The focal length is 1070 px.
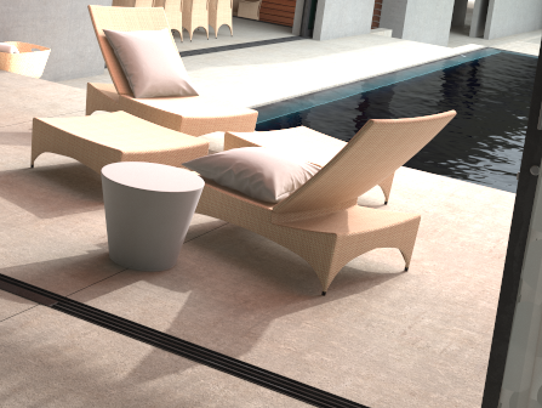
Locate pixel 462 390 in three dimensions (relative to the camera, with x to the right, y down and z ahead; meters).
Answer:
(0.69, 0.67, 4.23)

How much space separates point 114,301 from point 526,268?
1.86 m

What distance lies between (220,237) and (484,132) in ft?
19.9

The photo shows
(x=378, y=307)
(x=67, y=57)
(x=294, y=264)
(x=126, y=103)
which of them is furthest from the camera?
(x=67, y=57)

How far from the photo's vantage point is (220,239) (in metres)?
5.47

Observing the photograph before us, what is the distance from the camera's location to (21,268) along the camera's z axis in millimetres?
4654

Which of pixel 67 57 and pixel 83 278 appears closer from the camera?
pixel 83 278

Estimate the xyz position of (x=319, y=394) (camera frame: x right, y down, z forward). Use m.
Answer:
(0.16, 0.65, 3.94)

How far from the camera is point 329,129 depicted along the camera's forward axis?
1007 cm

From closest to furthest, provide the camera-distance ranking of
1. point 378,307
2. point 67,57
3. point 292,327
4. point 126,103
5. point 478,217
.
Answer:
point 292,327 < point 378,307 < point 478,217 < point 126,103 < point 67,57

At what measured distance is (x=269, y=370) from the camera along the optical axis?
405cm

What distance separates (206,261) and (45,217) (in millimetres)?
873

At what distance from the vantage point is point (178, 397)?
12.3 ft

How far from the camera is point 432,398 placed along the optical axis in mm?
4117

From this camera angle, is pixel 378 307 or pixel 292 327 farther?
pixel 378 307

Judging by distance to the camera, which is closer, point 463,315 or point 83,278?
point 83,278

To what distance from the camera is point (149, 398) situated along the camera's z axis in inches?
145

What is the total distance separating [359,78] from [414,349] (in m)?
9.07

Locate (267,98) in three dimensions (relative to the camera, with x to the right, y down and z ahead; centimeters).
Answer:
(-3, -107, 1109)

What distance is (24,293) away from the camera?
4348 millimetres

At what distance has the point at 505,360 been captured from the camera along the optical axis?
11.9 ft

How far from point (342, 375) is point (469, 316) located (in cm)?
103

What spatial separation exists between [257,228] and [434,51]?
41.3 ft
